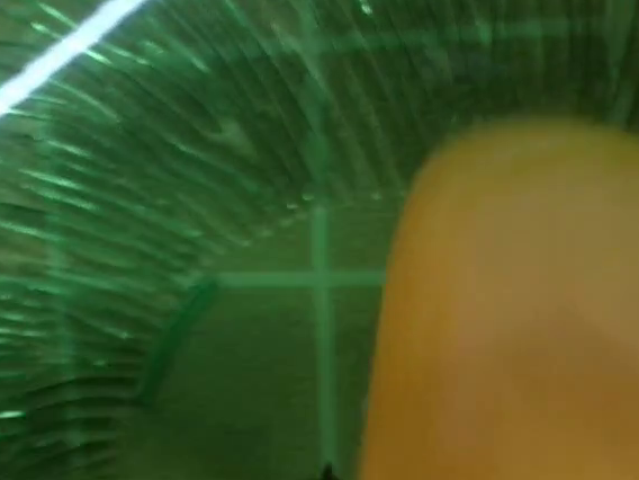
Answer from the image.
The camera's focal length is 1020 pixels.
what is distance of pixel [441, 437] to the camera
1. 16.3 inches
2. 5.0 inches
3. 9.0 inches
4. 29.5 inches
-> 2
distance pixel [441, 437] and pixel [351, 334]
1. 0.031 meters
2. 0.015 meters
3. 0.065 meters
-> 3
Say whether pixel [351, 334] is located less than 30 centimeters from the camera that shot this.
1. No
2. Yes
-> 2
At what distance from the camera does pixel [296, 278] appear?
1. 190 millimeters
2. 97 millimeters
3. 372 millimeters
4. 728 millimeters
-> 1
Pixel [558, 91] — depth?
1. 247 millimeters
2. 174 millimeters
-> 2
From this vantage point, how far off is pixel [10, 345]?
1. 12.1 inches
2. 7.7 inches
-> 2
